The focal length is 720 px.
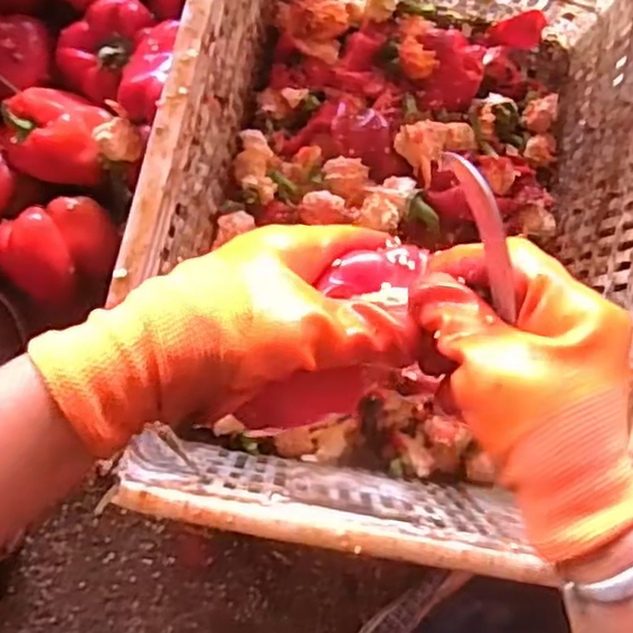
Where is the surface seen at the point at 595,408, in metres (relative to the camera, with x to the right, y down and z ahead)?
(0.113, 0.037, 0.282)

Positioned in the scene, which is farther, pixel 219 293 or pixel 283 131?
pixel 283 131

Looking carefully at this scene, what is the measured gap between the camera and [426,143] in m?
0.643

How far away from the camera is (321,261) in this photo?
1.151 feet

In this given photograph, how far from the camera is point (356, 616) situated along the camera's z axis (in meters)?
0.723

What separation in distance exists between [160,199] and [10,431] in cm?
21.3

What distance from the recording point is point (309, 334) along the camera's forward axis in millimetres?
317

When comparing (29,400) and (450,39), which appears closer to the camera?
(29,400)

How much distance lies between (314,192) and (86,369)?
0.375m

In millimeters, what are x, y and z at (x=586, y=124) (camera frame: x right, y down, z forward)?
(259, -184, 656)

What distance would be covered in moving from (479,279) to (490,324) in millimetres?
22

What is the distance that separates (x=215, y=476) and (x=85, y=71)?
0.391m

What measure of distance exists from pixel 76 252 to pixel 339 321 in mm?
404

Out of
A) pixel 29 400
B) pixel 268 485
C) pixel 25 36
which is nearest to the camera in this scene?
pixel 29 400

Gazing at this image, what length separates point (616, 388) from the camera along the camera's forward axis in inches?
11.17

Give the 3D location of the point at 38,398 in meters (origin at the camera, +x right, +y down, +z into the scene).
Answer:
(-0.104, 0.030, 0.294)

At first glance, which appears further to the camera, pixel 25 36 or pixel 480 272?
pixel 25 36

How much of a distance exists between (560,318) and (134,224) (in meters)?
0.278

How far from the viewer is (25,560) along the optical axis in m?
0.730

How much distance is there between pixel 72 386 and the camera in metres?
0.293

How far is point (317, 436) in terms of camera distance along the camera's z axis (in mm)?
664

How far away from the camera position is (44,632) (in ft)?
2.394

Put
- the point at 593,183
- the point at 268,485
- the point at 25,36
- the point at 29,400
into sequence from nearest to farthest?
the point at 29,400 → the point at 268,485 → the point at 593,183 → the point at 25,36
